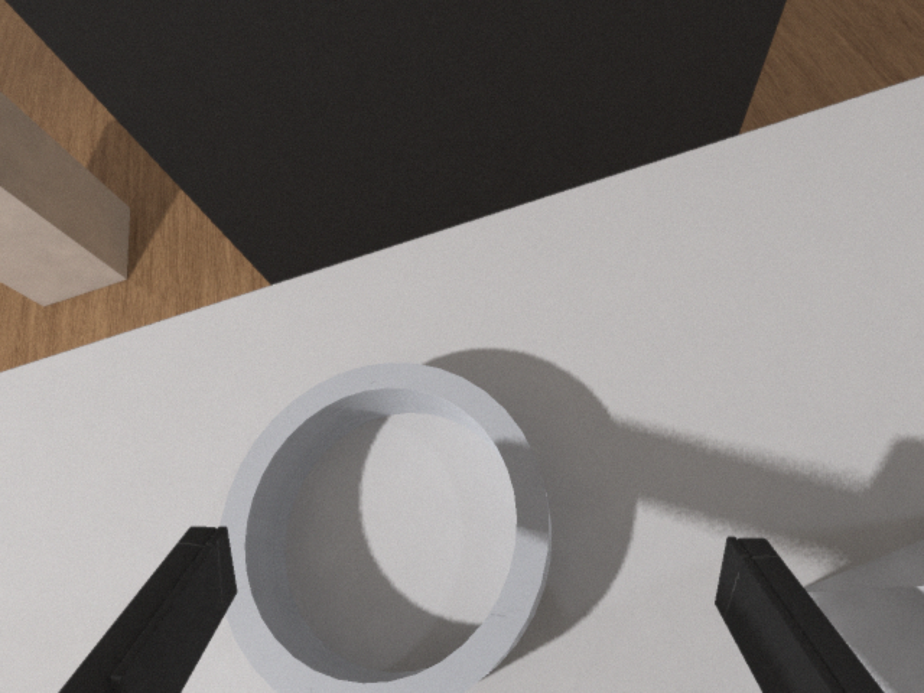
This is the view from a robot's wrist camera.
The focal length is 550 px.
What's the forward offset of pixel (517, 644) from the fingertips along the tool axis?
0.031 m.
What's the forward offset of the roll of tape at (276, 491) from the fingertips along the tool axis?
0.057 m.
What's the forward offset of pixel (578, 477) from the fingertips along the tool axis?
0.060 m.
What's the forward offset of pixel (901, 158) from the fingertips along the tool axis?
0.123 m.
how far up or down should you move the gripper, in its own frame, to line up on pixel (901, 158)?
Up 0.075 m.
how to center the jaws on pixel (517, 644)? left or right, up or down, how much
Right 0.012 m and down 0.053 m.
